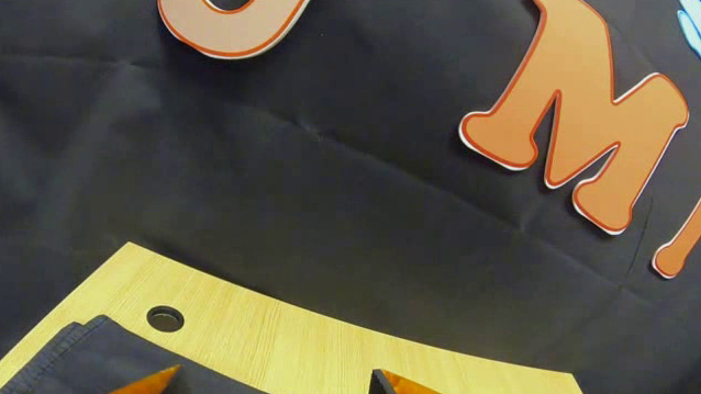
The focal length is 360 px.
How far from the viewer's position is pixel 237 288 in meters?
0.63

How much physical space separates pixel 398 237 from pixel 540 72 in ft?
1.17

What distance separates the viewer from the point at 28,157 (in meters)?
0.46

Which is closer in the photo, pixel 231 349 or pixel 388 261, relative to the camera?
pixel 231 349

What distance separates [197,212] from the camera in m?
0.56

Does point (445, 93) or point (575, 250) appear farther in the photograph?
point (575, 250)

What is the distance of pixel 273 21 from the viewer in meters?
0.39

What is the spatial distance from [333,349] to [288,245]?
0.23 meters

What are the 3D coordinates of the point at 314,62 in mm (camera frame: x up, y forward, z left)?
(202, 430, 39)

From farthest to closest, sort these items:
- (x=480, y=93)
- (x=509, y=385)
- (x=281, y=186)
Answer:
1. (x=509, y=385)
2. (x=281, y=186)
3. (x=480, y=93)

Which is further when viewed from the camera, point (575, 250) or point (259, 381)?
point (575, 250)

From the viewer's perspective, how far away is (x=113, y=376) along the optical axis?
0.31 metres

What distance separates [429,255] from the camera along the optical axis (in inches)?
22.31

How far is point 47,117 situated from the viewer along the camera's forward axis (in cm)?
44.6

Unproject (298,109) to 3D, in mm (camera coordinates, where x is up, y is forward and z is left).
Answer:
(138, 467, 68)

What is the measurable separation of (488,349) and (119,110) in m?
0.92

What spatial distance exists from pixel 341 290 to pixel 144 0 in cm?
65.8

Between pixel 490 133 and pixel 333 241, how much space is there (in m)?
0.31

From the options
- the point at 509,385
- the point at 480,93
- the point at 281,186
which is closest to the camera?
the point at 480,93

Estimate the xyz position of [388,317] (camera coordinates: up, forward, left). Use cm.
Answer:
(-26.0, 63.8, -8.0)

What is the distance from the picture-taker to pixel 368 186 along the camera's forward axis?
515 millimetres

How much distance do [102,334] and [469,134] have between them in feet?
1.97

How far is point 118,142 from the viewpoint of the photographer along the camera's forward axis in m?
0.51
